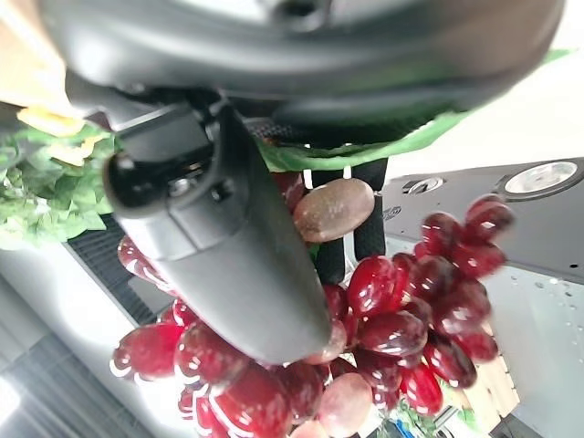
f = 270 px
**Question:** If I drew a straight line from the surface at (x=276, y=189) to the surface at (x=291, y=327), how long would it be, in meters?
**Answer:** around 0.038 m

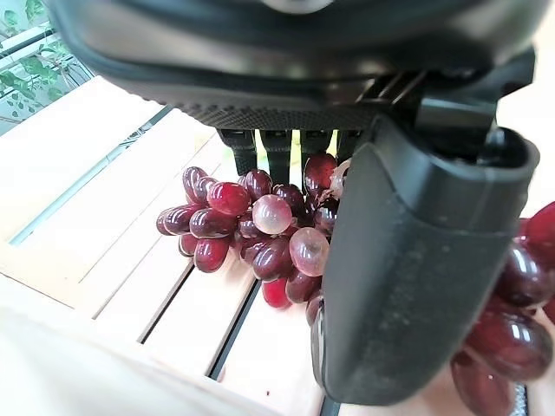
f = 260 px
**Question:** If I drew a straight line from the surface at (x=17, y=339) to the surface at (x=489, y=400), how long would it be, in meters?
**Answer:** around 0.216 m

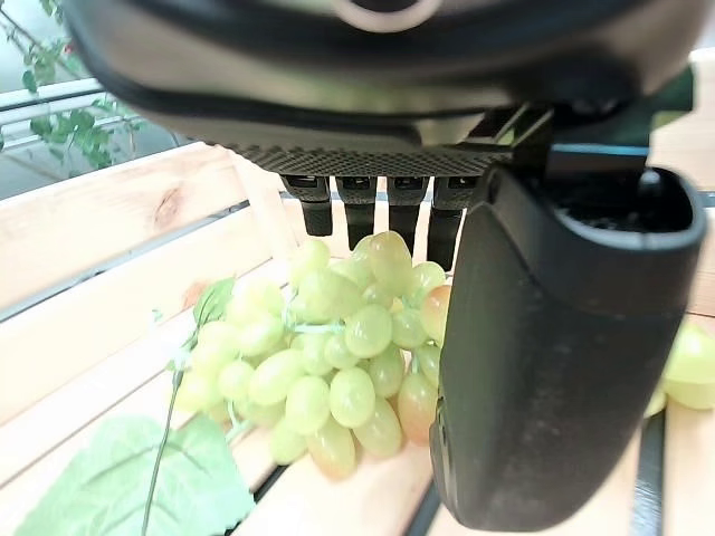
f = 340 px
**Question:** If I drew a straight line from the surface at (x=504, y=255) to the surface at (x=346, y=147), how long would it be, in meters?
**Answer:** around 0.035 m

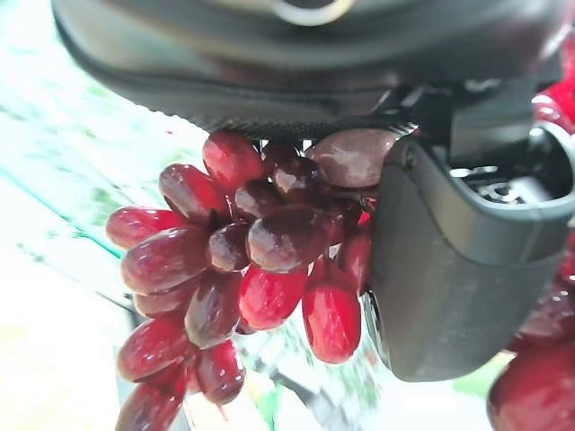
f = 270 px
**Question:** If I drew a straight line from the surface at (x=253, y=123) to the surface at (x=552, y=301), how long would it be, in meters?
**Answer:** around 0.107 m

